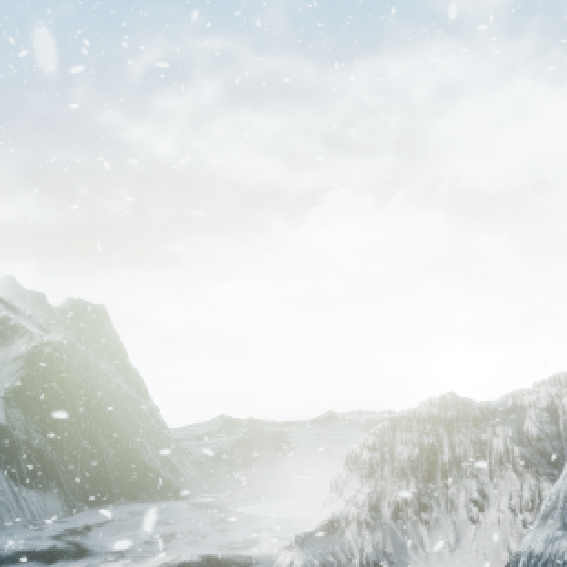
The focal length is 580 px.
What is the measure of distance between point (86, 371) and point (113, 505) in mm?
10182

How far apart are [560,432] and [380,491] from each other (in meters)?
6.99

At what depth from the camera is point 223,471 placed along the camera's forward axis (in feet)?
151

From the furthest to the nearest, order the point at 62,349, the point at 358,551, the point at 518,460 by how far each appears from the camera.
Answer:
1. the point at 62,349
2. the point at 518,460
3. the point at 358,551

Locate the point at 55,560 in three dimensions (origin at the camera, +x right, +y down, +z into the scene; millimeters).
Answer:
(-8323, 10424, 22233)

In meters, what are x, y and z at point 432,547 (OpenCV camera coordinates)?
(4.76, 8.37, 17.56)

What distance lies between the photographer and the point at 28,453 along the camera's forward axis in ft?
108

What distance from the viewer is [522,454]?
1911 cm

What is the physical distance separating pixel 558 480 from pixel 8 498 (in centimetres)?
2575

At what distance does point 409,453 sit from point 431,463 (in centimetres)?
86

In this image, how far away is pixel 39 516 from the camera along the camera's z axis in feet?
97.3

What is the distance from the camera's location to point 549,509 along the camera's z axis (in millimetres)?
16295

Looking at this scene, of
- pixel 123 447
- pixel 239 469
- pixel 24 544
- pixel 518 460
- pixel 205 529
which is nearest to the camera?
pixel 518 460

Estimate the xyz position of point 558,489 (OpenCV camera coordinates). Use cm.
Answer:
(835, 628, 1657)

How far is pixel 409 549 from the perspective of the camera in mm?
17683

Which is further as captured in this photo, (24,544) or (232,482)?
(232,482)

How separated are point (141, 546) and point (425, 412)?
12.4 metres

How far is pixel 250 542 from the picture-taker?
2213cm

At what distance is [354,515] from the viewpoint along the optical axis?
19.1 meters

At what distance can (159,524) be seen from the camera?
90.7 feet

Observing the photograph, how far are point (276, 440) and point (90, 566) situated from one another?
2853cm

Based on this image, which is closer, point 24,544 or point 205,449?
point 24,544

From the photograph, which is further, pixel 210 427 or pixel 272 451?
pixel 210 427
